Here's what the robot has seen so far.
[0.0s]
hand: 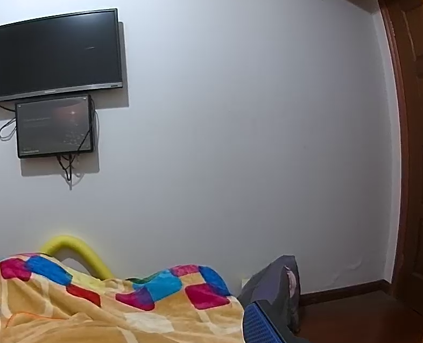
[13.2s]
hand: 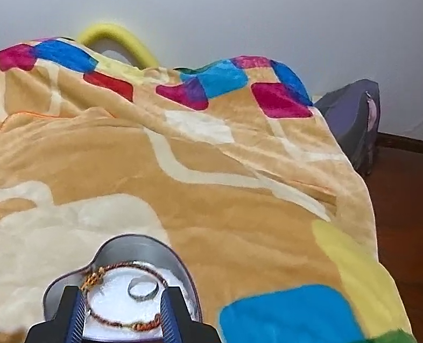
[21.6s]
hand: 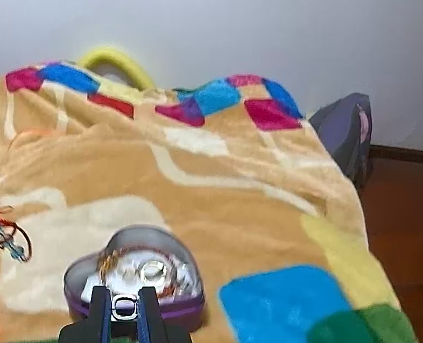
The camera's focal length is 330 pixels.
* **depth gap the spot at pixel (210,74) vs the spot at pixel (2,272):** 1.24 m
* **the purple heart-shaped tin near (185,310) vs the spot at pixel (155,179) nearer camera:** the purple heart-shaped tin near (185,310)
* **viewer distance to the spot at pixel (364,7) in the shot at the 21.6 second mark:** 1.32 m
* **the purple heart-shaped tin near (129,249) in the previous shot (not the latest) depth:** 0.23 m
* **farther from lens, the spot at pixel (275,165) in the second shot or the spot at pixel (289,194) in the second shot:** the spot at pixel (275,165) in the second shot
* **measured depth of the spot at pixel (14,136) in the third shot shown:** 0.56 m
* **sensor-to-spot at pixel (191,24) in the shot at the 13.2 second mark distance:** 1.33 m
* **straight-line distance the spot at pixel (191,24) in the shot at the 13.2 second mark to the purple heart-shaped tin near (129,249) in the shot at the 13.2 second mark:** 1.30 m
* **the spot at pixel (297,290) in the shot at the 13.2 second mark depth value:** 0.24 m
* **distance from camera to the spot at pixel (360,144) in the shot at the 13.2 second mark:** 1.28 m
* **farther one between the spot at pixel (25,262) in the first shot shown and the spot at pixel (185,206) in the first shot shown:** the spot at pixel (185,206) in the first shot shown
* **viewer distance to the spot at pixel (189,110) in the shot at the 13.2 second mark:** 0.65 m
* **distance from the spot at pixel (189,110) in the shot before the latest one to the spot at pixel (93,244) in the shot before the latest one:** 0.43 m
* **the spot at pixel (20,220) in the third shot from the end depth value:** 1.51 m
